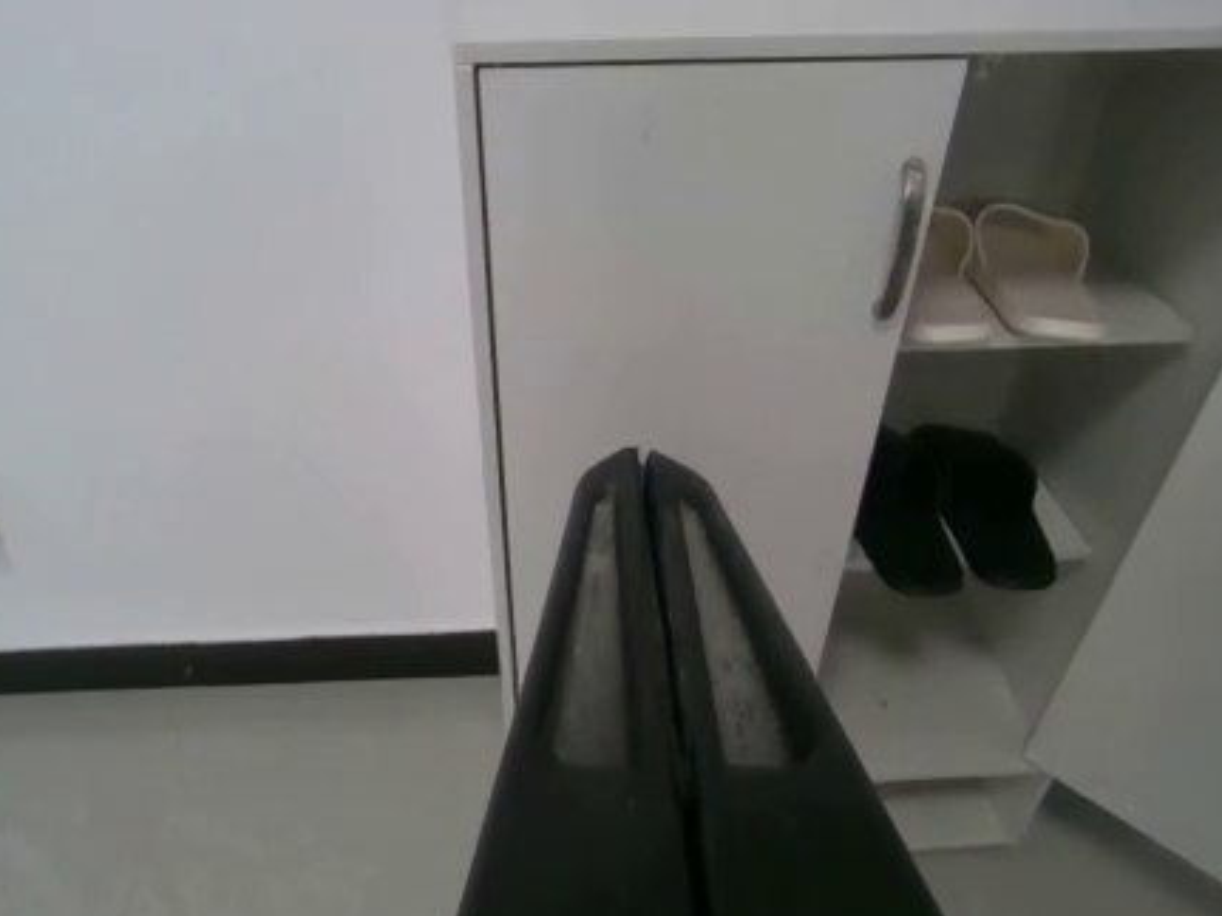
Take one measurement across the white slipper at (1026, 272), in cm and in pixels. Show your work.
True size: about 7.8 cm
Opposite edges: (968, 272), (1084, 272)
Size in the image = 1084 - 968 = 116 px
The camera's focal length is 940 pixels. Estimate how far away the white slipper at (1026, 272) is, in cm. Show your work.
Distance = focal length * true size / size in the image = 940 * 7.8 / 116 = 63.2 cm
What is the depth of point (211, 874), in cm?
86.9
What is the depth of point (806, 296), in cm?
48.8
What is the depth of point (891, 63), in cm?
41.8
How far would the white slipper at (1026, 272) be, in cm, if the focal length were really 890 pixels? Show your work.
Distance = focal length * true size / size in the image = 890 * 7.8 / 116 = 59.8 cm
